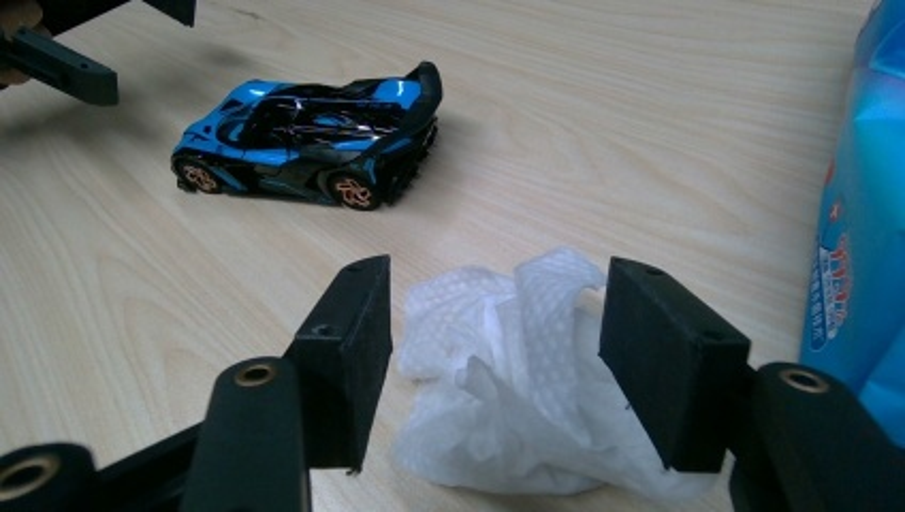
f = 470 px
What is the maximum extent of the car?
13 centimeters.
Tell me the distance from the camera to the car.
21 centimeters.
